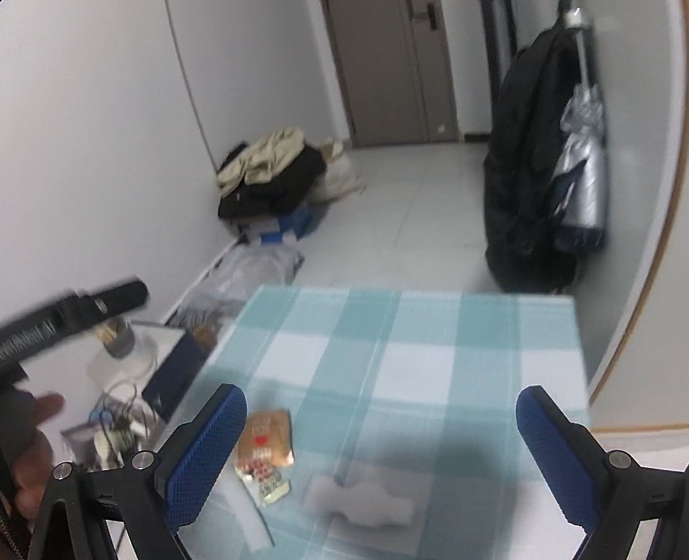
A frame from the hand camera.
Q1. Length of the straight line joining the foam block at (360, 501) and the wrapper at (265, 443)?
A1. around 4 inches

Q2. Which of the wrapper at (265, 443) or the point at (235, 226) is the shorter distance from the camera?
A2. the wrapper at (265, 443)

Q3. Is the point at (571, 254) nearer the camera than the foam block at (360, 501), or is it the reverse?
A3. the foam block at (360, 501)

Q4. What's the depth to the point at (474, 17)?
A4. around 62 inches

